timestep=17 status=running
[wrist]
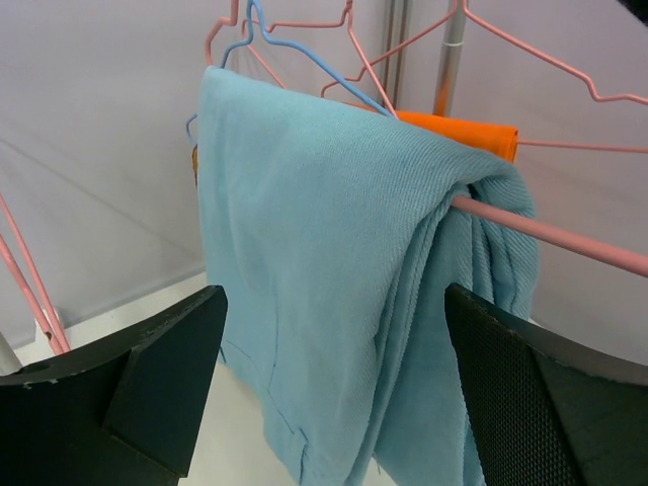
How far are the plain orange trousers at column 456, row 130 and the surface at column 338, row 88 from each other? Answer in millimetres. 302
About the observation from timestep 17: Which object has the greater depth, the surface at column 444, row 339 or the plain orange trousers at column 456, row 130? plain orange trousers at column 456, row 130
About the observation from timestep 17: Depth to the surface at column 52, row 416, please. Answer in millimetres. 61
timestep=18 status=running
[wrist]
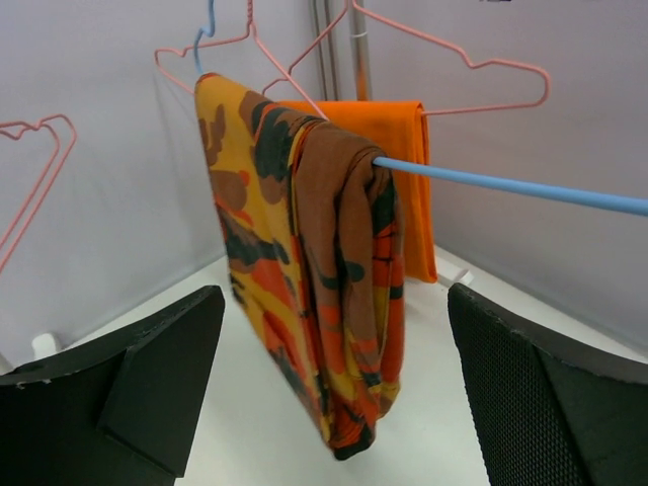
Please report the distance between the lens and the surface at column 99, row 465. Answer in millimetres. 76
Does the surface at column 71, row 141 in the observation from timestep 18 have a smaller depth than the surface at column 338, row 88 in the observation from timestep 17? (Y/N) Y
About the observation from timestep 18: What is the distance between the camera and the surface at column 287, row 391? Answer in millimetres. 519
